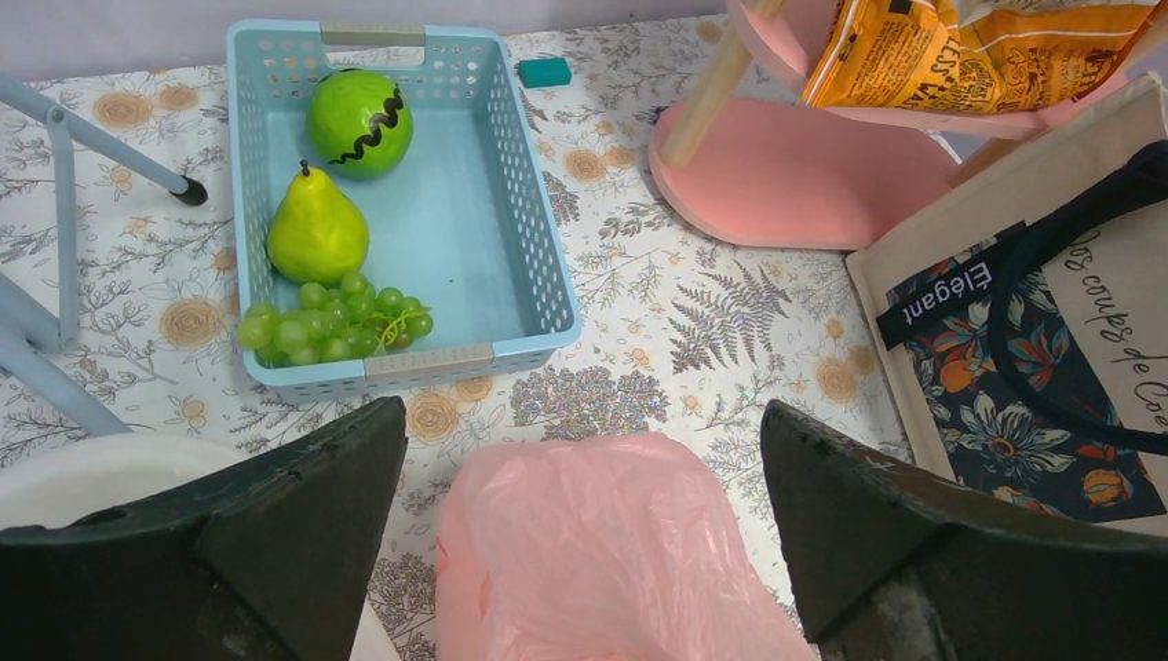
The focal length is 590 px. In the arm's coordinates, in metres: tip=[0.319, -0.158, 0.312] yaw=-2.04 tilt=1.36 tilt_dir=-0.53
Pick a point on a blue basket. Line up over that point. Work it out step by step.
Blue basket: at (464, 247)
Going straight down, the gripper lands at: (503, 510)
Gap right in the image: about -0.027 m
Gap up in the image: about 0.245 m
Image right, in the arm's axes = (cos(yaw), sin(yaw)) = (cos(-2.04), sin(-2.04)) = (-0.452, -0.892)
Image up, in the arm's axes = (-sin(yaw), cos(yaw)) = (0.892, -0.452)
Move = gap right * image right + gap up * image up = -0.027 * (-0.452, -0.892) + 0.245 * (0.892, -0.452) = (0.231, -0.087) m
New position = tip + move = (0.319, -0.158) + (0.231, -0.087) = (0.550, -0.245) m
Length of the move = sqrt(0.231^2 + (-0.087)^2) = 0.247 m
Lined up already (within 0.02 m)? 0.247 >= 0.02, so no
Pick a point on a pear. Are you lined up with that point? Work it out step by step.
Pear: at (318, 234)
Going straight down, the gripper lands at: (503, 510)
Gap right in the image: about -0.126 m
Gap up in the image: about 0.193 m
Image right, in the arm's axes = (cos(yaw), sin(yaw)) = (cos(-2.04), sin(-2.04)) = (-0.452, -0.892)
Image up, in the arm's axes = (-sin(yaw), cos(yaw)) = (0.892, -0.452)
Move = gap right * image right + gap up * image up = -0.126 * (-0.452, -0.892) + 0.193 * (0.892, -0.452) = (0.229, 0.025) m
New position = tip + move = (0.319, -0.158) + (0.229, 0.025) = (0.548, -0.133) m
Length of the move = sqrt(0.229^2 + 0.025^2) = 0.230 m
Lined up (within 0.02 m)? 0.230 >= 0.02, so no
